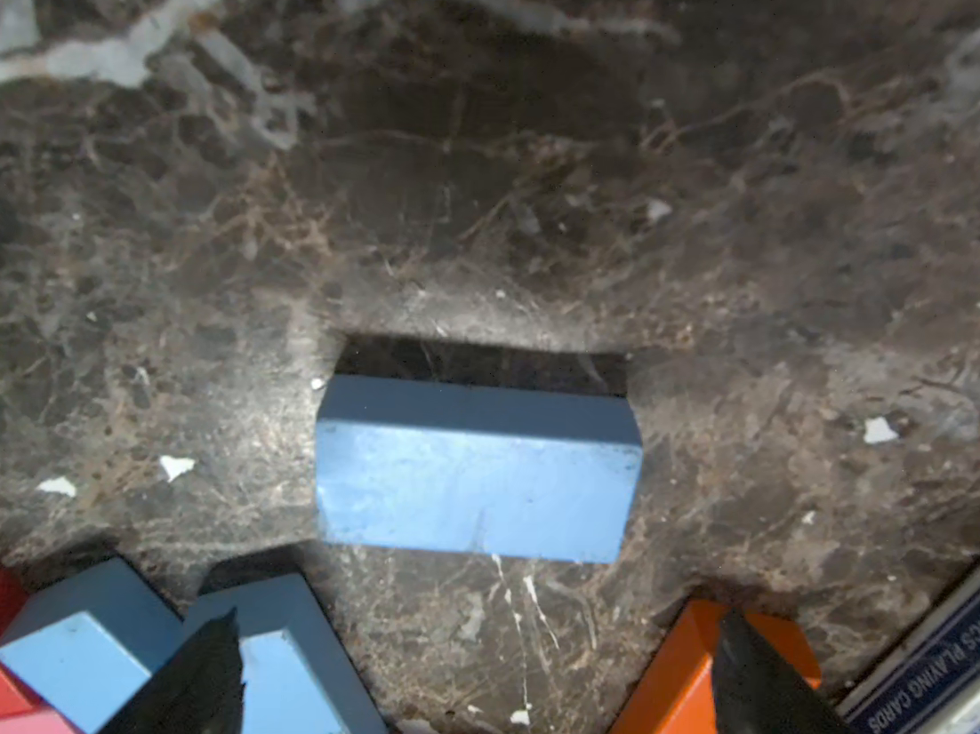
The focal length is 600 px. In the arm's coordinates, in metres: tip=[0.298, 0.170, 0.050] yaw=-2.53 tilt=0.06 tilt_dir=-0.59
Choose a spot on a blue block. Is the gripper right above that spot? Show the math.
Blue block: at (471, 470)
Spot straight below the gripper: (478, 528)
Offset right in the picture ≈ -0.001 m
Offset up in the picture ≈ 0.013 m
Picture right, in the arm's axes = (cos(yaw), sin(yaw)) = (cos(-2.53), sin(-2.53)) = (-0.819, -0.574)
Picture up, in the arm's axes = (-sin(yaw), cos(yaw)) = (0.574, -0.819)
Move = offset right × picture right + offset up × picture up = -0.001 × (-0.819, -0.574) + 0.013 × (0.574, -0.819) = (0.008, -0.010) m
Goal = tip + move = (0.298, 0.170) + (0.008, -0.010) = (0.306, 0.160) m
Length of the move = √(0.008² + (-0.010)²) = 0.013 m
Lined up (within 0.02 m)? 0.013 < 0.02, so yes
